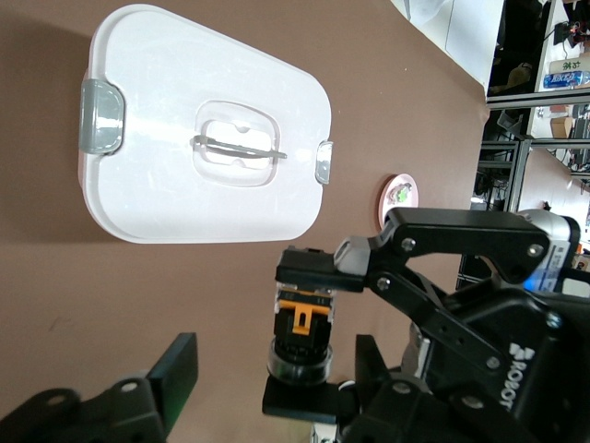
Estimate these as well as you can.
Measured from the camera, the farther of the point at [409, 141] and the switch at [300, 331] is the point at [409, 141].
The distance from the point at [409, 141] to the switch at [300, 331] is 90.9 cm.
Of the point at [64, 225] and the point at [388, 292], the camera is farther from the point at [64, 225].
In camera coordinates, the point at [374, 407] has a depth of 10.0 cm.
